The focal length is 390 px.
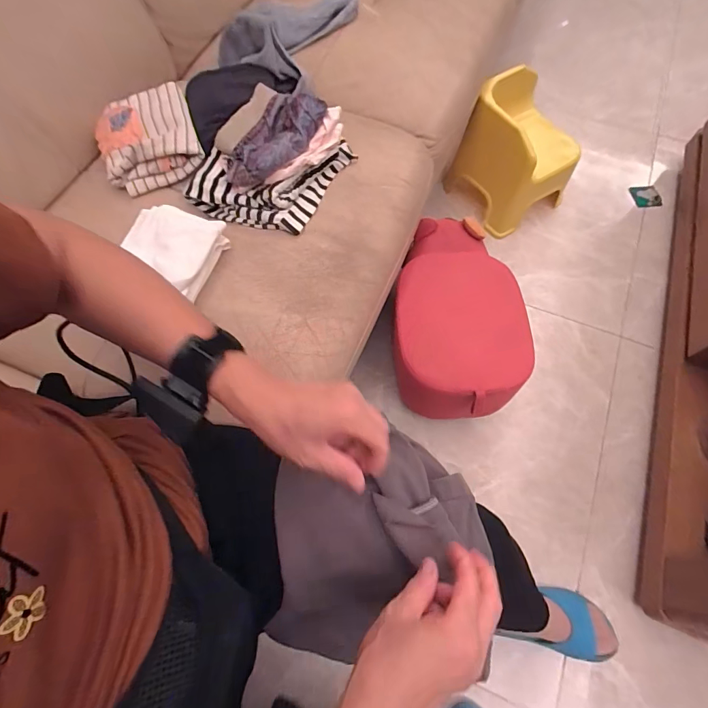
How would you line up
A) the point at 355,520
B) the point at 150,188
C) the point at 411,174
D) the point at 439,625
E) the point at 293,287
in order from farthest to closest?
the point at 411,174, the point at 150,188, the point at 293,287, the point at 355,520, the point at 439,625

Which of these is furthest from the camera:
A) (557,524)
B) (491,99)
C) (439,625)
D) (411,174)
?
(491,99)

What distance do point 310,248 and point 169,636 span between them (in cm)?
45.7

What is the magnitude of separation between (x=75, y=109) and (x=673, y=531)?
114.2 cm

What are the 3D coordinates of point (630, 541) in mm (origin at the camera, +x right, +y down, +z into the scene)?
(527, 358, 740)

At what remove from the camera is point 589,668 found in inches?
25.69

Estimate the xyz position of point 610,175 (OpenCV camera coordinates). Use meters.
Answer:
(0.772, -0.536, 1.167)

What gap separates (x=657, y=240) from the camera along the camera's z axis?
1017 millimetres

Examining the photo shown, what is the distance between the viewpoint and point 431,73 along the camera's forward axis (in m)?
0.87

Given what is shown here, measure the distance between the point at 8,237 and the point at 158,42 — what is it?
570 mm

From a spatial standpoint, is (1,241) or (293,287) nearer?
(1,241)

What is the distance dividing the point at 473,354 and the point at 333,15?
804mm

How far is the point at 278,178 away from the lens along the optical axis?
555mm

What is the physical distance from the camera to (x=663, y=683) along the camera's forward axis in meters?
0.64

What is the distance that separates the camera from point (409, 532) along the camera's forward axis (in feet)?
1.16

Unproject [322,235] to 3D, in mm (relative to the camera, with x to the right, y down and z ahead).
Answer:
(-46, -173, 568)

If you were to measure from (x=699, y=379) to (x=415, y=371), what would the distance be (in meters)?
0.55

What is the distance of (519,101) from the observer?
98.7cm

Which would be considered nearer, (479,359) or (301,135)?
(301,135)

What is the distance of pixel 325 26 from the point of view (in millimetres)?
861

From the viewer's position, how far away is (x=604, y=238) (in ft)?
3.45

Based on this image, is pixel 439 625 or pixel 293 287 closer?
pixel 439 625

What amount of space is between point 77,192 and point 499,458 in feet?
2.93
